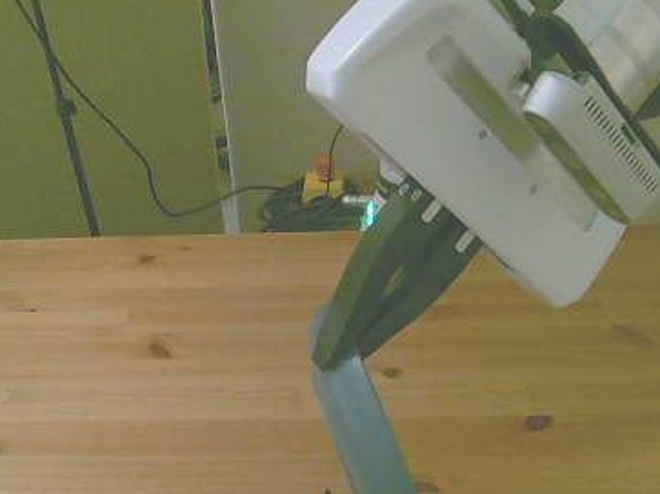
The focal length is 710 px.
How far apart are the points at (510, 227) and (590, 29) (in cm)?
9.8
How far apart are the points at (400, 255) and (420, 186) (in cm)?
3.5
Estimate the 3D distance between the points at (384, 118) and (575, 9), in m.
0.093
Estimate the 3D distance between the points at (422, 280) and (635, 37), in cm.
14.4
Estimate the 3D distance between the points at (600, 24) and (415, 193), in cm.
10.6
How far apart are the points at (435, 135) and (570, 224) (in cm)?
10.1
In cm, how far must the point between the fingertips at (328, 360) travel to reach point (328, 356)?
1.5
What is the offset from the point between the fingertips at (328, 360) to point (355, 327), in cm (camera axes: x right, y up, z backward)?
1.3, 1.8, 1.5
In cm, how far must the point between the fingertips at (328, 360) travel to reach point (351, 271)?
4.8
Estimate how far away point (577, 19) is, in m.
0.302
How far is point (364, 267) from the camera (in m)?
0.349
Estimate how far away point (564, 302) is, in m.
0.389
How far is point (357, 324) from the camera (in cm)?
34.9
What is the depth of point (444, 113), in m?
0.316
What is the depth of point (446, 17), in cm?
29.5
